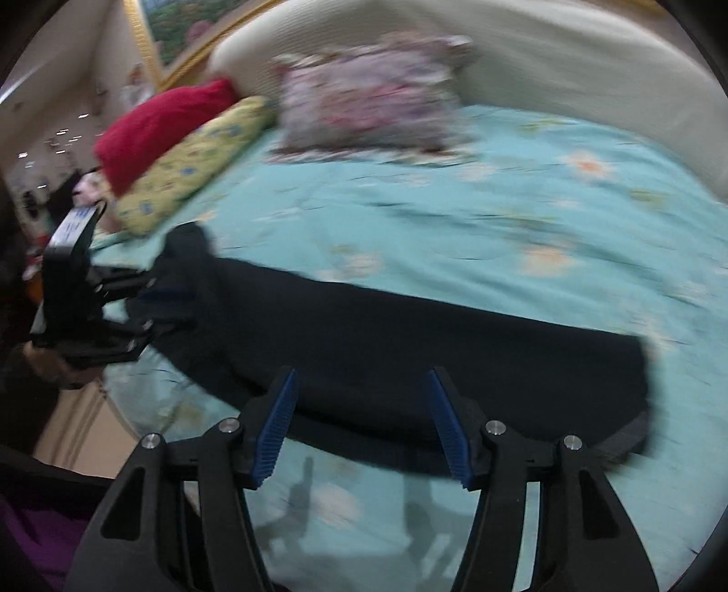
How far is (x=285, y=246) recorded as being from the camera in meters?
0.35

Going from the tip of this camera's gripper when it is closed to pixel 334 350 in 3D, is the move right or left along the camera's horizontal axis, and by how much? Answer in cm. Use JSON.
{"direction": "left", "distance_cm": 2.2}

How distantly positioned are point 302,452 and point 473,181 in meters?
0.38

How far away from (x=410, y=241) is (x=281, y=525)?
11.74 inches

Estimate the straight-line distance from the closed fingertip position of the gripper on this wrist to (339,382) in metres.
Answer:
0.07

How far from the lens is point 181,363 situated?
0.884ft

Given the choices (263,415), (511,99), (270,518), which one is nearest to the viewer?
(263,415)

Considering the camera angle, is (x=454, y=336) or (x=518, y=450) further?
(x=454, y=336)

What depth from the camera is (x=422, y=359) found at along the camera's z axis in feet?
0.63

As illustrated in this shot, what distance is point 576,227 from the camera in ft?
0.77

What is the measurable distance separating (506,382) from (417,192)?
0.28 m

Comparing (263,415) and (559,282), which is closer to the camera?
(263,415)

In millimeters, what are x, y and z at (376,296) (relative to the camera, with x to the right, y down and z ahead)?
(13, -3, 230)

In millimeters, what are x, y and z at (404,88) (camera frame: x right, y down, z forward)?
(73, -359, 371)

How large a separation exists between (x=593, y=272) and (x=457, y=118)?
343 millimetres

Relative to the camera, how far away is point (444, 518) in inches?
5.00

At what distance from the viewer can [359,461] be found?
0.16m

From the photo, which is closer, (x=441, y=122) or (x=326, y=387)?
(x=326, y=387)

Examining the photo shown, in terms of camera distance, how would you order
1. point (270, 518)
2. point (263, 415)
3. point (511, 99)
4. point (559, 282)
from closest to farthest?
point (263, 415) < point (270, 518) < point (559, 282) < point (511, 99)

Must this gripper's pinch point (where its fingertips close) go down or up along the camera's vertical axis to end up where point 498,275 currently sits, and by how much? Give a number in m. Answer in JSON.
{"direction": "up", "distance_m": 0.059}

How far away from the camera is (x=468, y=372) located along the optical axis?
0.569 feet

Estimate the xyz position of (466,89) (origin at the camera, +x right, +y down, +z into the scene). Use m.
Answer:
(0.200, -0.399, 0.393)

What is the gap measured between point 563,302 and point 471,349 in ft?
0.35

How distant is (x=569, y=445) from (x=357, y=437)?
0.455 ft

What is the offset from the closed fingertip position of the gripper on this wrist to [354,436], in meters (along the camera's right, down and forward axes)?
(-0.006, 0.055, 0.044)

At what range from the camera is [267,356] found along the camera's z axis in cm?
22.6

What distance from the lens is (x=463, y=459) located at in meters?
0.07
